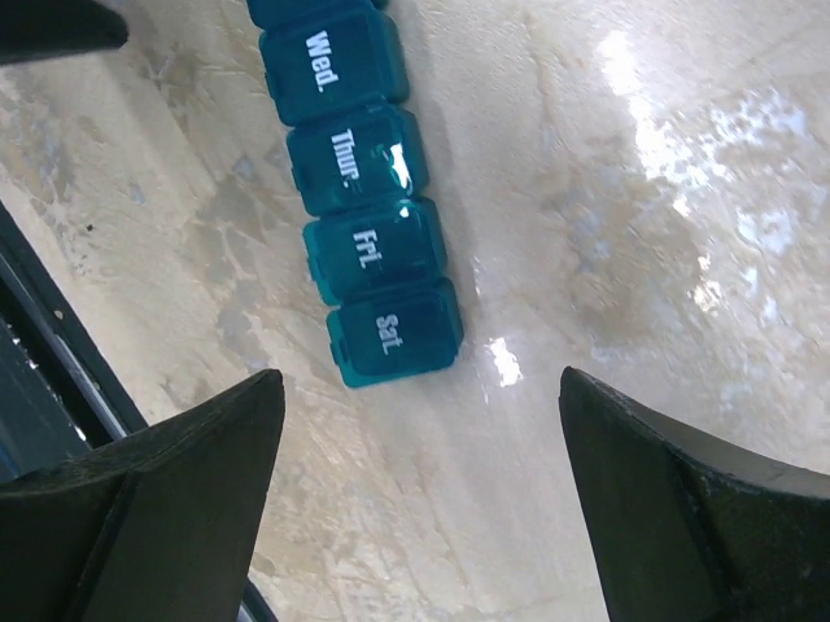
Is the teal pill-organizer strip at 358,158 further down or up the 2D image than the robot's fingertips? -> In the 2D image, the teal pill-organizer strip at 358,158 appears further up.
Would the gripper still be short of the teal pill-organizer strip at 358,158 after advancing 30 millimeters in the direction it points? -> yes
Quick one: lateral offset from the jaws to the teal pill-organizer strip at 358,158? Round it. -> Estimate: 2 centimeters to the left.
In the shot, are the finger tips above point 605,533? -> Yes.
